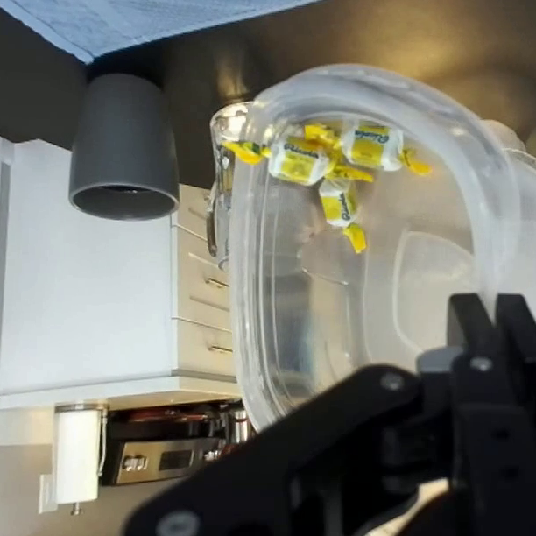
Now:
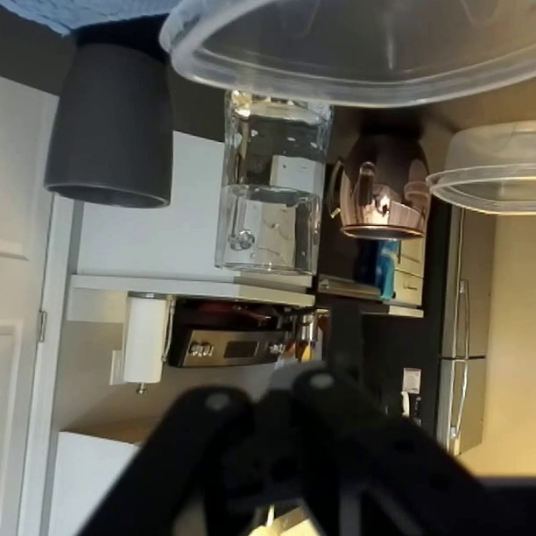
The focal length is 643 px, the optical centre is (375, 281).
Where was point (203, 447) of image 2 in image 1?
on the gripper
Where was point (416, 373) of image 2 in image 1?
hidden
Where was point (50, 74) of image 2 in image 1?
[56, 114]
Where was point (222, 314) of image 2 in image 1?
[153, 424]
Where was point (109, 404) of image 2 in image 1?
[40, 535]
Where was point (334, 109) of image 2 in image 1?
hidden
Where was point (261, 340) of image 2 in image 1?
[195, 448]
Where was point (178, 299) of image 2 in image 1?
[109, 409]
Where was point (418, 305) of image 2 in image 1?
hidden
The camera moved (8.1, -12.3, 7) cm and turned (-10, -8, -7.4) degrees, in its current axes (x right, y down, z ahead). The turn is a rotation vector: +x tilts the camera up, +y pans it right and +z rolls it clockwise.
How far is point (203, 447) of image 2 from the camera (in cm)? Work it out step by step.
Match in image 1: it moves with the camera, so can't triangulate
Depth ≈ 10.2 cm
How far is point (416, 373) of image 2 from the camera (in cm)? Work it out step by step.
Match in image 1: hidden, so can't triangulate
Depth ≈ 385.8 cm
